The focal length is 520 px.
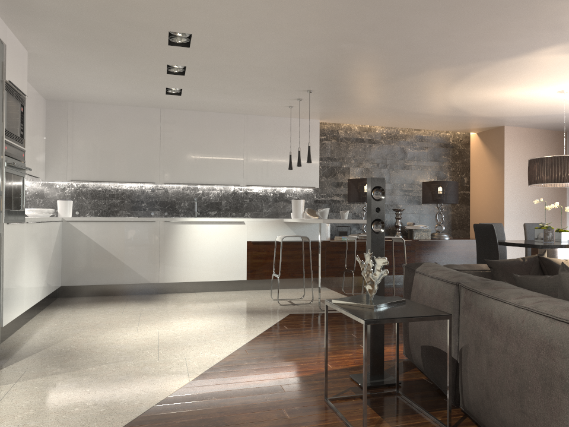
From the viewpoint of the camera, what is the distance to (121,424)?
2650mm

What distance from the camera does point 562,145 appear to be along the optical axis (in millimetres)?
8322

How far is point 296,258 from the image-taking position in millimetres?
7451

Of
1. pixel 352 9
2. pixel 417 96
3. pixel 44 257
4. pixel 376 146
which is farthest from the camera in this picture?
pixel 376 146

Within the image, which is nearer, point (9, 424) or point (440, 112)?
point (9, 424)

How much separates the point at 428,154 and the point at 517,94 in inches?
111

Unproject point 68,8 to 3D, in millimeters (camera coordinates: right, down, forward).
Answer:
(-1527, -1465, 3918)

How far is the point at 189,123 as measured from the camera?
7481mm

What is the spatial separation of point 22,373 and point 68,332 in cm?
124

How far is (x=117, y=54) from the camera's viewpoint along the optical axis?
500 centimetres

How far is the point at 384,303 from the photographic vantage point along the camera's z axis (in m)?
2.64

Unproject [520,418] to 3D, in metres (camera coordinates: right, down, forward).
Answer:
(0.91, 0.79, 1.93)

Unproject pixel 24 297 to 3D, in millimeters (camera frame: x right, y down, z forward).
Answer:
(-2319, 752, 4983)

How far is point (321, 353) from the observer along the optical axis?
3.91m

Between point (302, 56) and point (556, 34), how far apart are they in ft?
7.12

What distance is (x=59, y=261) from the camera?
6.67 metres

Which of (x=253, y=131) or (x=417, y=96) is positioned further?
(x=253, y=131)

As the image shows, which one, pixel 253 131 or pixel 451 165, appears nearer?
pixel 253 131

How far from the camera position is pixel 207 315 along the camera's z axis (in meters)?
5.53

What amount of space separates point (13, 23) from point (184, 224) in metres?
3.34

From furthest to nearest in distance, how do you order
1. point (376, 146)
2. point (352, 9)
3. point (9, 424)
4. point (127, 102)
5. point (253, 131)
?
point (376, 146) → point (253, 131) → point (127, 102) → point (352, 9) → point (9, 424)

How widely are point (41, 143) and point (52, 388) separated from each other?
4388mm

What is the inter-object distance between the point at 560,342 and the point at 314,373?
194 centimetres
